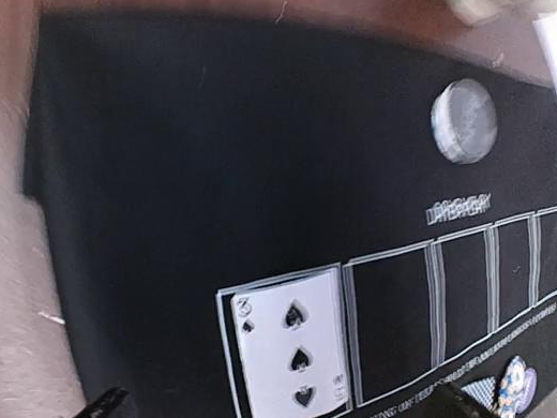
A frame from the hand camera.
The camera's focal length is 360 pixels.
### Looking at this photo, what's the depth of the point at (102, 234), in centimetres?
14.4 cm

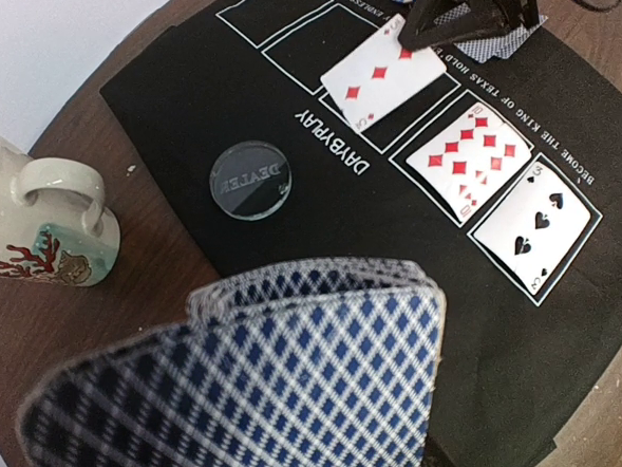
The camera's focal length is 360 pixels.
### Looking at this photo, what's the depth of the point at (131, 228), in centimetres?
27.3 cm

